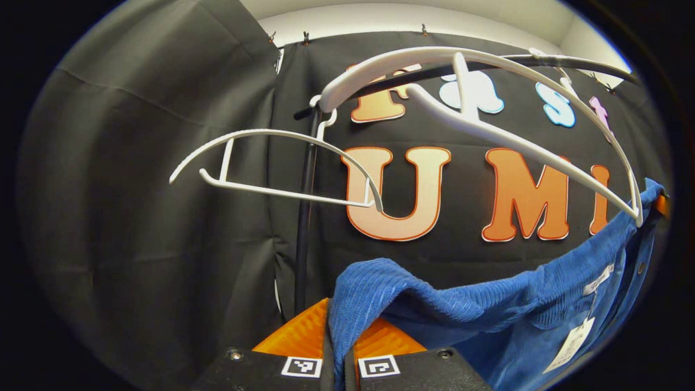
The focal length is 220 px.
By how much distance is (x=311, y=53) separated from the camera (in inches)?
29.86

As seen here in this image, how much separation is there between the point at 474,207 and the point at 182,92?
861mm

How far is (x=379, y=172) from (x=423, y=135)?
0.626 feet

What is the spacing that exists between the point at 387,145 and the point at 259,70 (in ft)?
1.961

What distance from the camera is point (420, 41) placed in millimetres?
649

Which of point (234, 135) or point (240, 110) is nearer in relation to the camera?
point (234, 135)

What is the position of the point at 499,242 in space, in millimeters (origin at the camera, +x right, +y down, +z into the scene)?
(453, 159, 523)

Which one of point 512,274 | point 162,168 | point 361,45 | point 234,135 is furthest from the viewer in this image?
point 361,45

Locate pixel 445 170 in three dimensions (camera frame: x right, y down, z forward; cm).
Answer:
(28.7, -8.1, 59.4)

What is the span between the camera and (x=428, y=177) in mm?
607

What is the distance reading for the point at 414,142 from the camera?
0.620m

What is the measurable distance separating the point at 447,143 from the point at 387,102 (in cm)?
24.2

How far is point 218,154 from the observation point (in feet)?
1.702

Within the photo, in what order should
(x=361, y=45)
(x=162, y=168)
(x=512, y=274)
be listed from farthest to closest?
(x=361, y=45) > (x=512, y=274) > (x=162, y=168)

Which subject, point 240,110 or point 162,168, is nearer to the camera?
point 162,168

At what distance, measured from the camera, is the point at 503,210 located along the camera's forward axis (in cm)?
52.4

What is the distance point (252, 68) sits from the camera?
2.064 ft

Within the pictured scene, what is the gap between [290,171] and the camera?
2.364 feet

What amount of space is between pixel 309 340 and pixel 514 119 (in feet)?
2.615

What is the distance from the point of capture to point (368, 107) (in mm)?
655

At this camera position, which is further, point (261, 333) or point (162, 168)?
point (261, 333)

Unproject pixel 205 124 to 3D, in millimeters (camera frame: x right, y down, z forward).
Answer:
(-376, -215, 463)

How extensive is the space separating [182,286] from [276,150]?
57.8 centimetres
